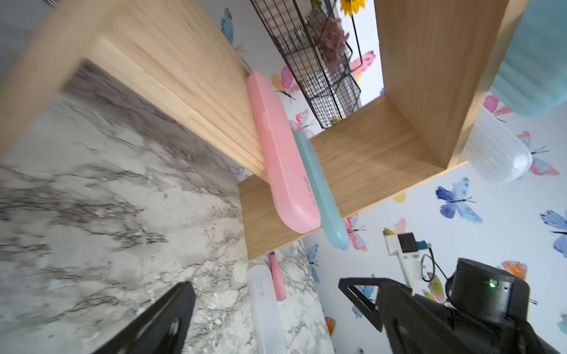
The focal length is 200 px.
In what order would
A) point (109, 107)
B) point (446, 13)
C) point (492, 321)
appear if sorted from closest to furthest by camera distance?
point (446, 13)
point (492, 321)
point (109, 107)

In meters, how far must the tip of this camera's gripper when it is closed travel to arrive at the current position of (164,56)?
0.15

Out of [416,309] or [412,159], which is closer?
[416,309]

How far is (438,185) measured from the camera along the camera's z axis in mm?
683

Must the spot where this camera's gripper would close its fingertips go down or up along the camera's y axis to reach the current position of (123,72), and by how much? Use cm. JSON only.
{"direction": "up", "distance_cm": 10.4}

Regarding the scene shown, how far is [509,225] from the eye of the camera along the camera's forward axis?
1.848 feet

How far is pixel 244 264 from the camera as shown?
43.1 cm

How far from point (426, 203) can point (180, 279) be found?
29.57 inches

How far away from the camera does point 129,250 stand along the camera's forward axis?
0.835 feet

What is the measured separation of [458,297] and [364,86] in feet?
1.91

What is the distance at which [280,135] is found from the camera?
23.1 centimetres

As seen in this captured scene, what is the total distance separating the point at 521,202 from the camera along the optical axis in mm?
566

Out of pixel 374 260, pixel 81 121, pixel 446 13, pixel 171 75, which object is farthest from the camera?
pixel 374 260

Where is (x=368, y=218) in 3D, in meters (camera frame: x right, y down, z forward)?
(0.314, 0.134, 0.759)

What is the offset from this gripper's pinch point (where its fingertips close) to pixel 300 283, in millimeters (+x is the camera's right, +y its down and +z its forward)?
(43, 248, 517)

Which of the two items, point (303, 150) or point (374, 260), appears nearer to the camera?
point (303, 150)

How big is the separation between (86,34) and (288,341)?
0.55 m

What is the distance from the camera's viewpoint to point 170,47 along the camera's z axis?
0.461 feet

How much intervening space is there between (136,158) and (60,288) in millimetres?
186

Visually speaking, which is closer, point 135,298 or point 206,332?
point 135,298

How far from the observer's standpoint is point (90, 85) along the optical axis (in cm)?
30.6

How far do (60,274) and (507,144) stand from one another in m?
0.48

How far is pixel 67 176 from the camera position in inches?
9.15

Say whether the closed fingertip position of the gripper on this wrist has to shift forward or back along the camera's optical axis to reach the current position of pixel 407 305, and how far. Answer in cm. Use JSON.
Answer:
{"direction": "back", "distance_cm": 1.9}

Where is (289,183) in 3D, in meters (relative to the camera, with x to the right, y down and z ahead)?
(0.003, 0.003, 0.187)

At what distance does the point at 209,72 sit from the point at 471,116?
0.913 ft

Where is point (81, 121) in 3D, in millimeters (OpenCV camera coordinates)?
(-281, -76, 272)
